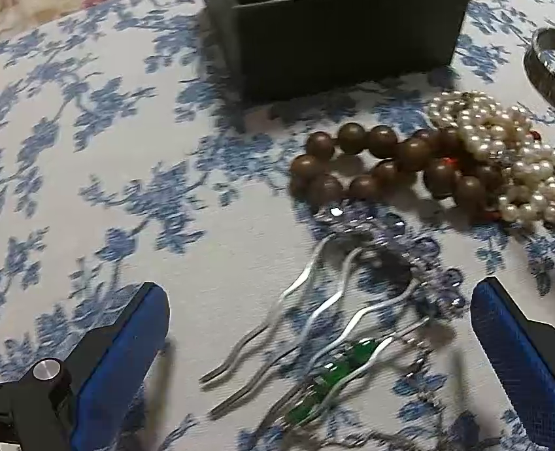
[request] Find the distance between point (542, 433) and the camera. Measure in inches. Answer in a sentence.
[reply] Point (542, 433) is at a depth of 2.5 inches.
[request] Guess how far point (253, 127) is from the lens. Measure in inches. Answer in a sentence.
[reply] Along the camera's viewing axis, point (253, 127) is 7.4 inches out.
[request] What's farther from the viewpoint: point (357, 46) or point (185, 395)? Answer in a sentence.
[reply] Depth comparison of point (357, 46) and point (185, 395): the farther is point (357, 46).
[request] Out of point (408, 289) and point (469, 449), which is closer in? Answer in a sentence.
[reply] Looking at point (408, 289) and point (469, 449), the camera sits closer to point (469, 449).
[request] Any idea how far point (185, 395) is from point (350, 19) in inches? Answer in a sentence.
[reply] Measured in 3D, the distance from point (185, 395) to point (350, 19) is 6.6 inches.
